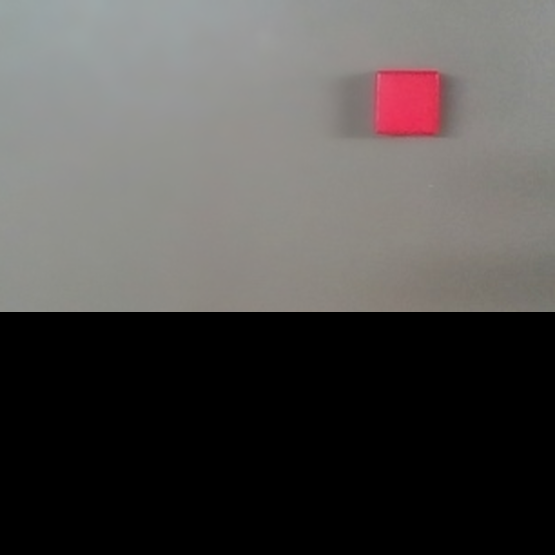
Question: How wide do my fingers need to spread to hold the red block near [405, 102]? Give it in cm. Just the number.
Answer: 5.4

